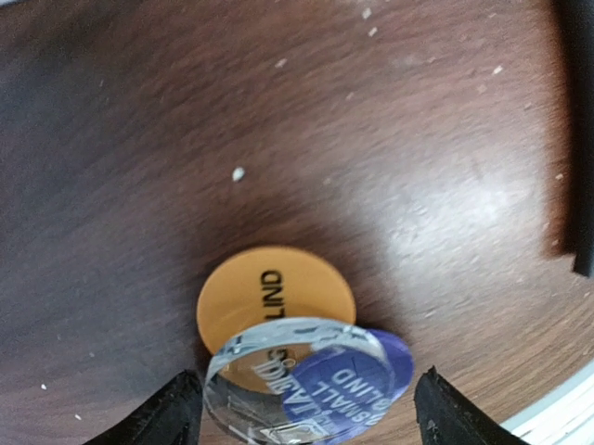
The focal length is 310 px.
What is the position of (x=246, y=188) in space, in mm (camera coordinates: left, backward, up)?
(16, -84, 12)

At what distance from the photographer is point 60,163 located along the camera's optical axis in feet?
0.251

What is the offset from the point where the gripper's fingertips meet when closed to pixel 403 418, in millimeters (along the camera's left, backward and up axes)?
(-41, -21, -29)

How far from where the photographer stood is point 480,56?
76mm

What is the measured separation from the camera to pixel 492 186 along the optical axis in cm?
8.8

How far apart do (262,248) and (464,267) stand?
0.217ft

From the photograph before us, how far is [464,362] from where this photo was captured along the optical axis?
4.24 inches

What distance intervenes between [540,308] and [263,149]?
0.126 meters

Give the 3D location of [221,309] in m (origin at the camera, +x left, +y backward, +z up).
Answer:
(0.025, -0.089, -0.023)

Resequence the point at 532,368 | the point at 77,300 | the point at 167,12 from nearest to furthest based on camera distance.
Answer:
the point at 167,12, the point at 77,300, the point at 532,368

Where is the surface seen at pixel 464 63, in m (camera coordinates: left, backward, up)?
(-0.048, -0.077, 0.051)

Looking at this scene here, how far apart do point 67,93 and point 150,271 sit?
0.063m

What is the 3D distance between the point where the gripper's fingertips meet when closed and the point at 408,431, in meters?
0.066

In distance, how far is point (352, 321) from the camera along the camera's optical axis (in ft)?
0.303

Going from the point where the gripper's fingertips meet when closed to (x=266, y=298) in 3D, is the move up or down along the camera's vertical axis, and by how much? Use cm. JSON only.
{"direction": "up", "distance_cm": 3.3}

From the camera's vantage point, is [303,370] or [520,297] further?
[520,297]

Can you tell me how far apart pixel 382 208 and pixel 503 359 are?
0.092 metres

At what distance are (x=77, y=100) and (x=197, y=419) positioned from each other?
0.110 metres

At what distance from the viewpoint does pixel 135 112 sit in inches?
2.95

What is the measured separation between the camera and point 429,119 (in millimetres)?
81

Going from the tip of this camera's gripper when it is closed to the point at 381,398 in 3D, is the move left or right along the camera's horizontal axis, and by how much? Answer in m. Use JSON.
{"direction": "right", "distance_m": 0.022}

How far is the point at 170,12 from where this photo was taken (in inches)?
2.66

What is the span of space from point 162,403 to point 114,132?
0.078 metres

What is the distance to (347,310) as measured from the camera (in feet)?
0.300

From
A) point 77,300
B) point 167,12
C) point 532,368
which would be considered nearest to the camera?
point 167,12

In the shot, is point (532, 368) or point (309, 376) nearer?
point (309, 376)
